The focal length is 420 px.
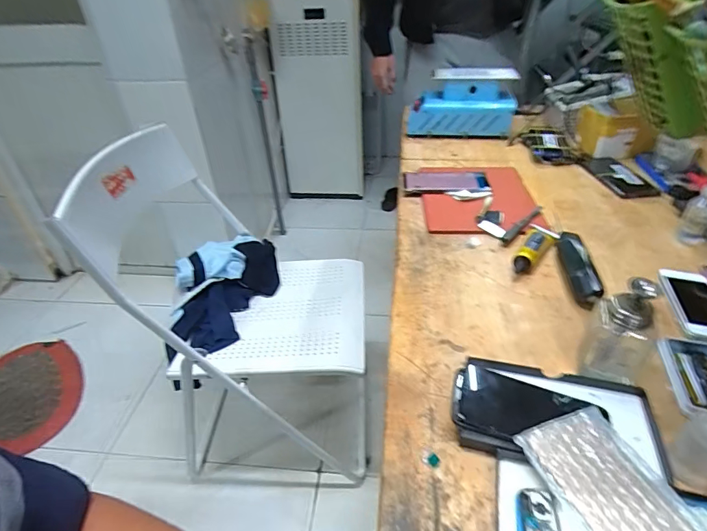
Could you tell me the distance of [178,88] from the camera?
3.576ft

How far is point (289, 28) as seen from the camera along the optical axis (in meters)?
1.62

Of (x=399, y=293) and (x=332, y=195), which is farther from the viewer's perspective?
(x=332, y=195)

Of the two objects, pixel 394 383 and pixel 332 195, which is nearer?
pixel 394 383

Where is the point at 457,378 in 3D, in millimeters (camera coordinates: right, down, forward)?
(107, 117, 434)

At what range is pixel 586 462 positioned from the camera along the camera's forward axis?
1.161ft

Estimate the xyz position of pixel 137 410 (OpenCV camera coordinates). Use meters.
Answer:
(-0.618, 0.415, 1.206)

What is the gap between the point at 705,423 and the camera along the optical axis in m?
0.34

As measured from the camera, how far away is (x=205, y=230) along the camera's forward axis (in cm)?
142.8

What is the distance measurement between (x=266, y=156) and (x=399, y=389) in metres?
1.59

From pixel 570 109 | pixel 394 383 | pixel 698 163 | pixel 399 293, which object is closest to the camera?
pixel 394 383

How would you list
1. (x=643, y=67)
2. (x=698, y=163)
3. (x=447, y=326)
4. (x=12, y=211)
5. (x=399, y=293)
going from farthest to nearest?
(x=12, y=211) → (x=698, y=163) → (x=399, y=293) → (x=447, y=326) → (x=643, y=67)

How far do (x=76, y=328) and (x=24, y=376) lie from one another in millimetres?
213

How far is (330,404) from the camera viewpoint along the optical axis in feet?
4.04

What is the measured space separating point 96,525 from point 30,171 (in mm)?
1420

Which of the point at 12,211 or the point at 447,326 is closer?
the point at 447,326

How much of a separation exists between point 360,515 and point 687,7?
1.09 m

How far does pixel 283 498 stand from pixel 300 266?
0.58 m

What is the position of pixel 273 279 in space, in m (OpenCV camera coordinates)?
(-0.200, 0.035, 1.050)

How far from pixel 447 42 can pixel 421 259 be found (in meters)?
0.96

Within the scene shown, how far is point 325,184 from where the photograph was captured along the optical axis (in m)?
2.15

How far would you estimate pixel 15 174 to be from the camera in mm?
1354

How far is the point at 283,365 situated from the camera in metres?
0.85
